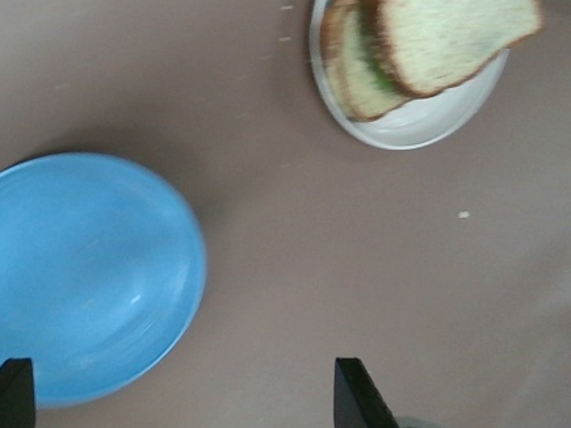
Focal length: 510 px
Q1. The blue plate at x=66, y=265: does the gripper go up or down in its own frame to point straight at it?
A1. The gripper should go down.

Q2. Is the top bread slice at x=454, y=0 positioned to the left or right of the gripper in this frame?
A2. Right!

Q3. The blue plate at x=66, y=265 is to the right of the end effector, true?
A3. Nope

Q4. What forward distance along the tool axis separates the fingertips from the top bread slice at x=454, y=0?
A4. Still 23.1 cm.

